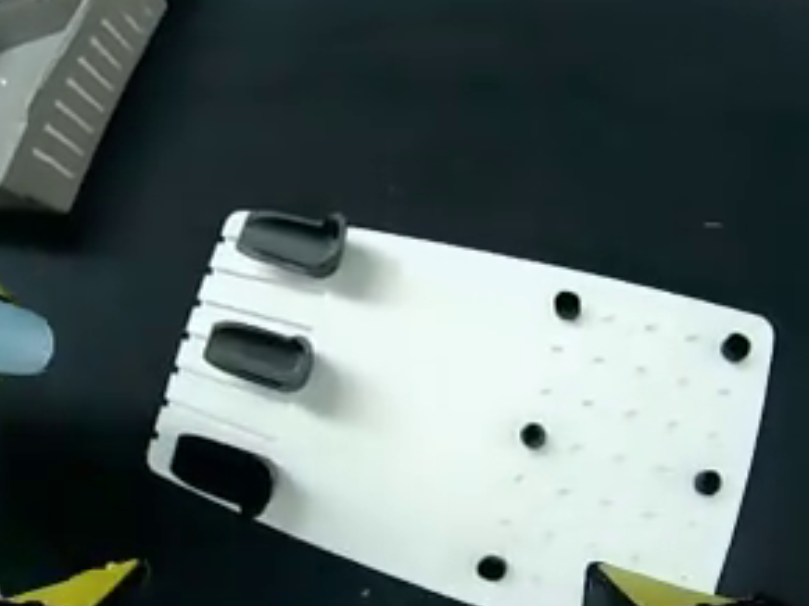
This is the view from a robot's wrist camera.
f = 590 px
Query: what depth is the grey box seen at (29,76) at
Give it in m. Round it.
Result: 0.50 m
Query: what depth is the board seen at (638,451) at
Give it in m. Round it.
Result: 0.23 m
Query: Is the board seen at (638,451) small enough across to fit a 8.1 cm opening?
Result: no
